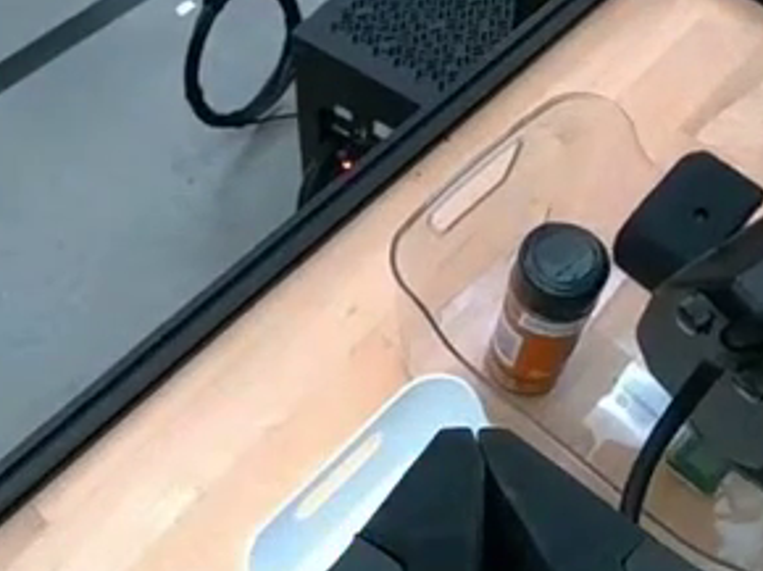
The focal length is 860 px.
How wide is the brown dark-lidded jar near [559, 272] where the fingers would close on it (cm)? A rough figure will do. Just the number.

4

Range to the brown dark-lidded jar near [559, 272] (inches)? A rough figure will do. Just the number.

16

